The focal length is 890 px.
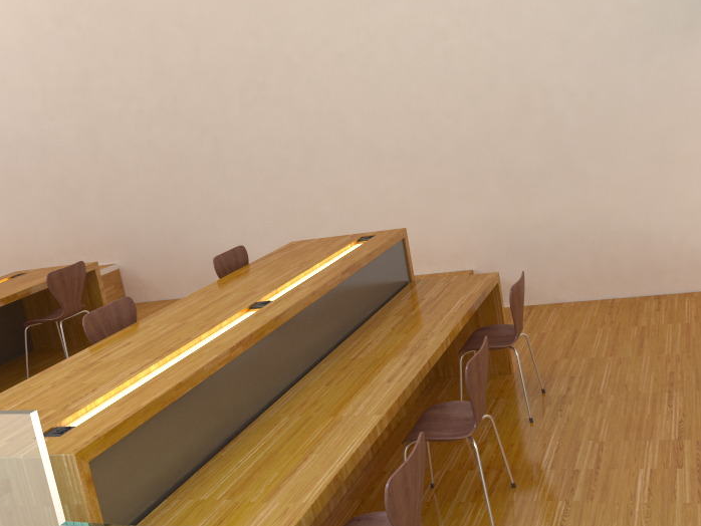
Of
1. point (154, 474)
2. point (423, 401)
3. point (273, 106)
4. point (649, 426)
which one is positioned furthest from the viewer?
point (273, 106)

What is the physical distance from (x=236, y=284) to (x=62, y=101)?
3.96m

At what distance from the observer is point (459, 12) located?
20.7ft

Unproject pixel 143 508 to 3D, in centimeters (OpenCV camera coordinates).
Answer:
(-63, 75, 271)

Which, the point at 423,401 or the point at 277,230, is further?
the point at 277,230

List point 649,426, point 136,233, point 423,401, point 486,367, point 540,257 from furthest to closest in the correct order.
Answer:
point 136,233 > point 540,257 > point 423,401 > point 649,426 > point 486,367

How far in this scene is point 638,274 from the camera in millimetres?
6311

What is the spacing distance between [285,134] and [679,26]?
2.93 m

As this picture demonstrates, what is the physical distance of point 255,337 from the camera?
345 cm

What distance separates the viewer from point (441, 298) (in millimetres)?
4749

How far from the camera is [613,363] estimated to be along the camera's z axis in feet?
16.6

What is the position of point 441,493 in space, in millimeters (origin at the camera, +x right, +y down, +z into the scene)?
(393, 998, 3847)

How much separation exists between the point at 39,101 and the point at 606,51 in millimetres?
4722

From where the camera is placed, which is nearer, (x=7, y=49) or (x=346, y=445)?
(x=346, y=445)

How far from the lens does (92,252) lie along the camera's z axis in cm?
789

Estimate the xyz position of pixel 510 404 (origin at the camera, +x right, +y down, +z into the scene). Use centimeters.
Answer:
(85, 75, 474)

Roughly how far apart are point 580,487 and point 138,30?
5254mm

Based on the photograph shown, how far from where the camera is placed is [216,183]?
7.30 m

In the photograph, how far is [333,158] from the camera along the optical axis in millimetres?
6896

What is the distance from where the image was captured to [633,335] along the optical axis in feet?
18.0

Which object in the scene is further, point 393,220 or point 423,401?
point 393,220

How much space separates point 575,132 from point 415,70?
1235 mm

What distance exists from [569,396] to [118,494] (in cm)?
279
